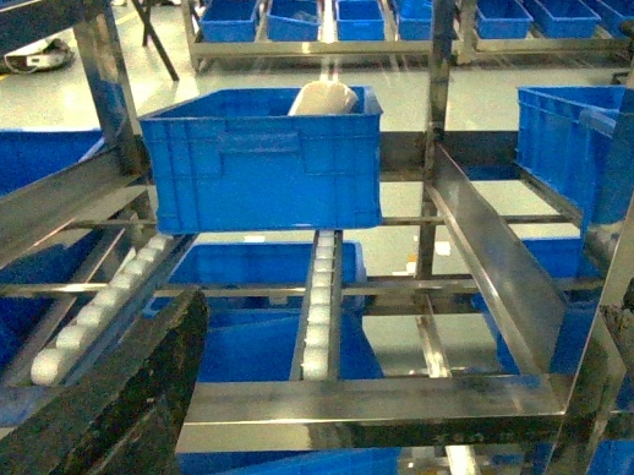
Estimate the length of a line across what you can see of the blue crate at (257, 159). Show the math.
Real size ≈ 29.7 cm
Opposite edges: (152, 163), (378, 156)
Apparent size = √((378 - 152)² + (163 - 156)²) = 226 px
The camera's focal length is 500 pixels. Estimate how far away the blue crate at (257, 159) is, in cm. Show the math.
Distance from the camera = focal length × real size / apparent size = 500 × 29.7 / 226 = 65.7 cm
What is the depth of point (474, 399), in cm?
40.3
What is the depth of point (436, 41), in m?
0.96
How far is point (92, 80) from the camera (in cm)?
94.4
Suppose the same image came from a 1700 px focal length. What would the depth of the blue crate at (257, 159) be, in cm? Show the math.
Distance from the camera = focal length × real size / apparent size = 1700 × 29.7 / 226 = 223.4 cm
